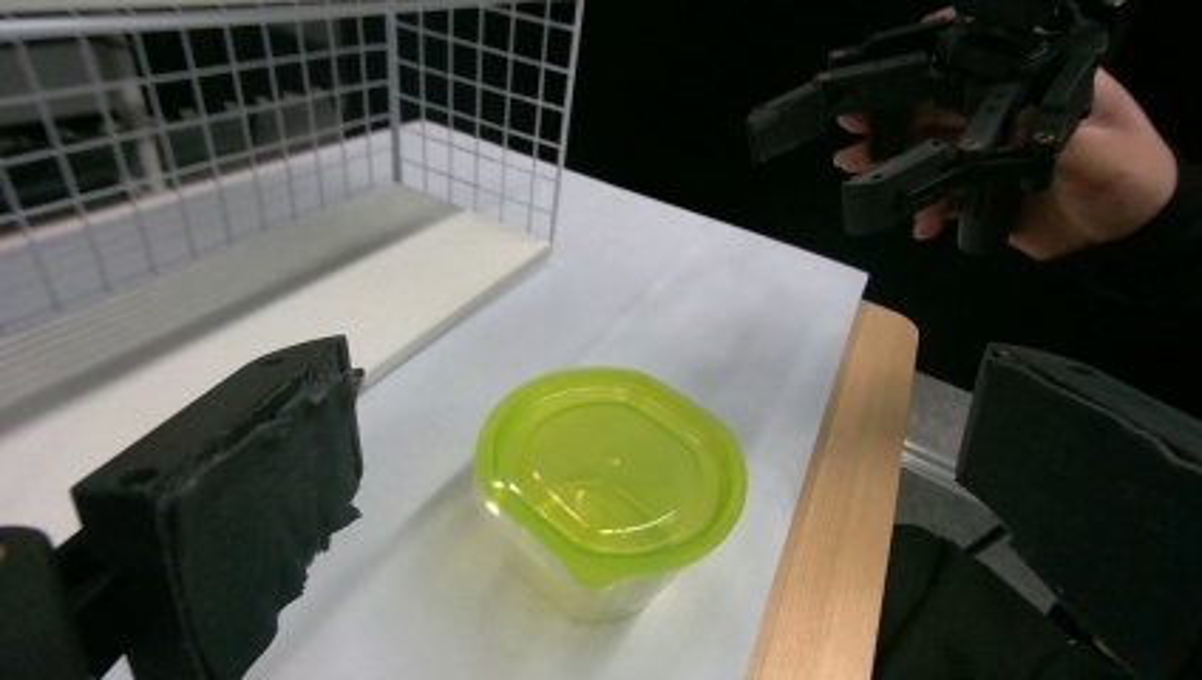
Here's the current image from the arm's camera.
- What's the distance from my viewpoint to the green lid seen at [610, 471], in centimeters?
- 25.1 centimeters
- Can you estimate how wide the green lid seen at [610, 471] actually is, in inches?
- 3.9 inches
